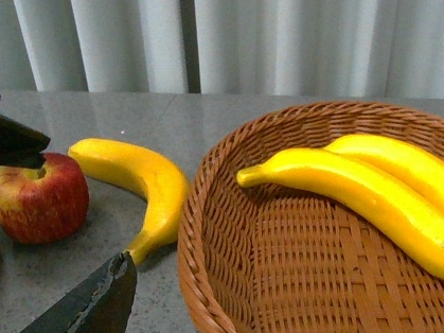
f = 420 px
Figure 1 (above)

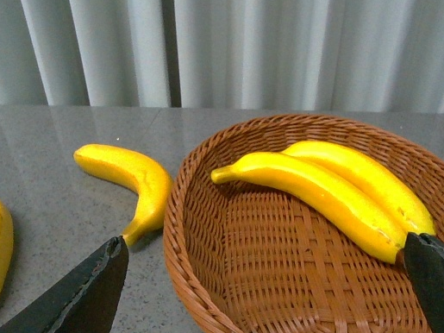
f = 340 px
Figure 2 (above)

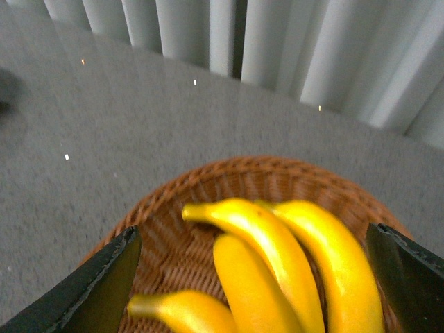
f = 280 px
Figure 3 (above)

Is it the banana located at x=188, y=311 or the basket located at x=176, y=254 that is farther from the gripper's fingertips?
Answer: basket
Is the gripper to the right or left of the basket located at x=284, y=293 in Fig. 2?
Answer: left
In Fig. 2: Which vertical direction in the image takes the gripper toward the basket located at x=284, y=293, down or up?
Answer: down
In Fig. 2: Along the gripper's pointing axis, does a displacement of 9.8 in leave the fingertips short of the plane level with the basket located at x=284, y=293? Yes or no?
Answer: no
